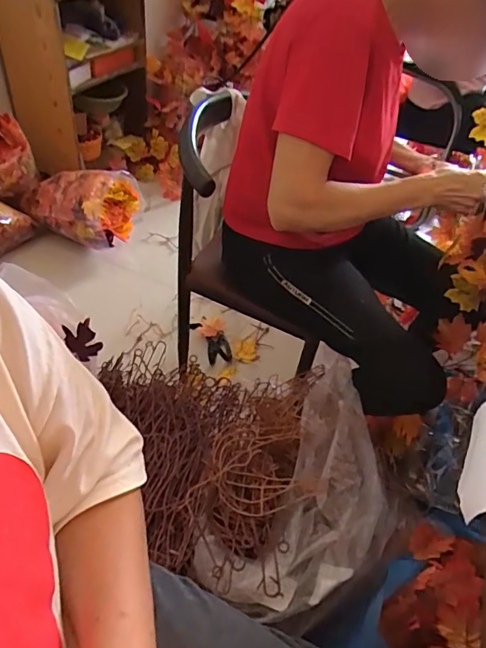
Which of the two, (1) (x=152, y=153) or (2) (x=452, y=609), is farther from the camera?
(1) (x=152, y=153)

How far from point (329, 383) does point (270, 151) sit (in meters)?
0.46

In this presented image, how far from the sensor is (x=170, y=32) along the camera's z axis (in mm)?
2435

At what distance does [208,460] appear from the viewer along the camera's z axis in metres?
0.96

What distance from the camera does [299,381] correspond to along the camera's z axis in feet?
3.60

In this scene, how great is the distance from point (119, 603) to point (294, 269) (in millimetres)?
734

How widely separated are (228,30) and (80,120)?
0.91 m

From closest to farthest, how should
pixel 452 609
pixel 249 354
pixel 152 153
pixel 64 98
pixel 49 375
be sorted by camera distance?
pixel 49 375 < pixel 452 609 < pixel 249 354 < pixel 64 98 < pixel 152 153

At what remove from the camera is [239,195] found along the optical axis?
36.63 inches

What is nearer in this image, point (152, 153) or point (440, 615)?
point (440, 615)

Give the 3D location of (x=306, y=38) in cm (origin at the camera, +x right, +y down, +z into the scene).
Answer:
(11.9, -53.3, 89.2)

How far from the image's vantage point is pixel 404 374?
3.253 feet

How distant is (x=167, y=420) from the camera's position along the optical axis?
100.8 centimetres

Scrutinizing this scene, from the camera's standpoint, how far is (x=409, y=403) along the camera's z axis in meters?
1.01

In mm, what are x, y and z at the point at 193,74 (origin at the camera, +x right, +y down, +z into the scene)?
(-237, -1186, 2276)

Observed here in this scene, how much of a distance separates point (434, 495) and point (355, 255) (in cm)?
55.3

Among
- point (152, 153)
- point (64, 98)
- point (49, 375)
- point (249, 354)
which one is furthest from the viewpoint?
point (152, 153)

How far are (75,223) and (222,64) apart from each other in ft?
4.40

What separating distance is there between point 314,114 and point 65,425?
3.104ft

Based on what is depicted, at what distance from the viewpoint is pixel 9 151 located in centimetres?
169.1

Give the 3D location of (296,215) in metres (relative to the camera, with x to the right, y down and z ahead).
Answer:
(0.083, -0.170, 0.750)

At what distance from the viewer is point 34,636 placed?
10.15 inches

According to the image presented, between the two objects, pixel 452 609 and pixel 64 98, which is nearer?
pixel 452 609
